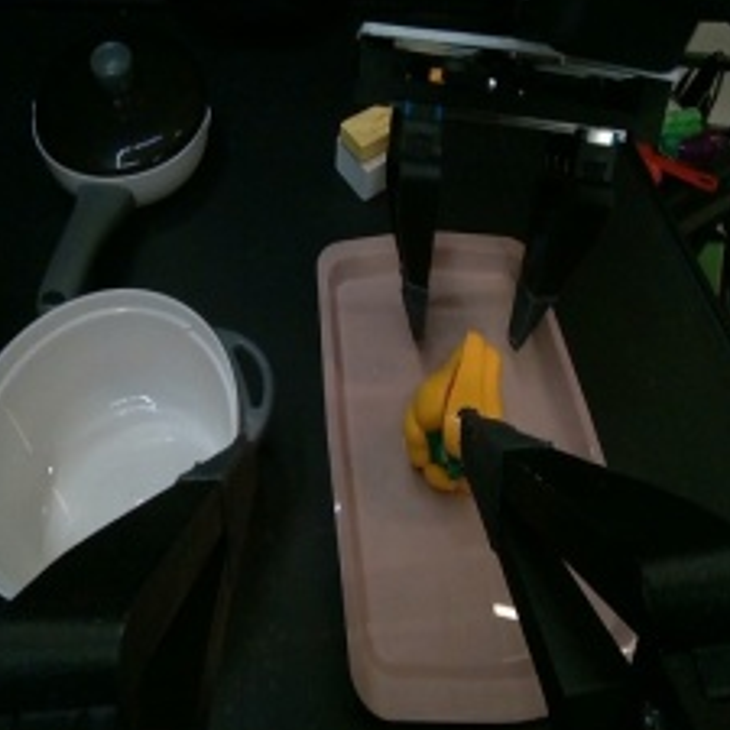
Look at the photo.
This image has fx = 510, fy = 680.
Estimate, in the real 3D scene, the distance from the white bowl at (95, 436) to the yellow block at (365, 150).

About 0.206 m, straight-line.

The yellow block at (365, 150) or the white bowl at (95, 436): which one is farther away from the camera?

The yellow block is the more distant one.

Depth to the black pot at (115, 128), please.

Depth: 0.290 m.

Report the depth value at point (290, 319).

Roughly 0.295 m from the viewpoint.

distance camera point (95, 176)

It's about 0.282 m away.

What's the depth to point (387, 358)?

Somewhere near 0.292 m.

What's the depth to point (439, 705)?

0.208 m, roughly.

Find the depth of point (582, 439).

0.288 m.

